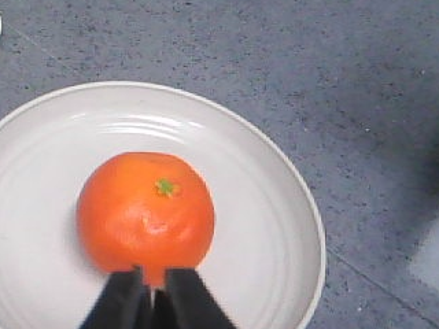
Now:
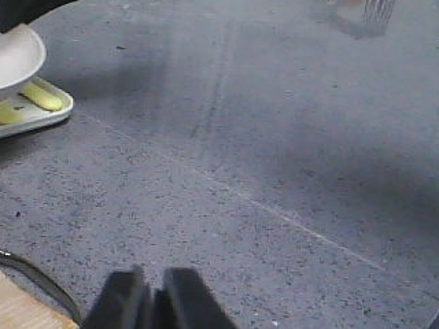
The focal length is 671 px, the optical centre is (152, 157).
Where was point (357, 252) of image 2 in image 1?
[355, 264]
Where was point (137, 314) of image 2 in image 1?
on the gripper
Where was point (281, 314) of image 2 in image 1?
out of view
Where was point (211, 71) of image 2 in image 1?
out of view
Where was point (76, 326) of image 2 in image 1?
out of view
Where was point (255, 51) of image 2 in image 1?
out of view
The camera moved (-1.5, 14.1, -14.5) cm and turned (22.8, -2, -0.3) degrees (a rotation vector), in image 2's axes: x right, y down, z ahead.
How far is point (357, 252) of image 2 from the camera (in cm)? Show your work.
Same point in image 1: (355, 264)
Lens distortion: small
Without the rotation = (355, 264) rotated by (-22.8, 2, 0.3) degrees = (416, 579)
Shift in y = 579 - 252 = 327 px
Pixels from centre = 579 - 157 = 422 px
Depth = (focal length * move down - pixels from centre * move ahead) / shift = (671 * 14.1 - 422 * (-14.5)) / 327 = (9461.1 - (-6119)) / 327 = 15580.1 / 327 = 47.6 cm
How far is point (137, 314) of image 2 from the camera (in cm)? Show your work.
Same point in image 1: it moves with the camera, so can't triangulate
Depth by eye: about 10.3 cm
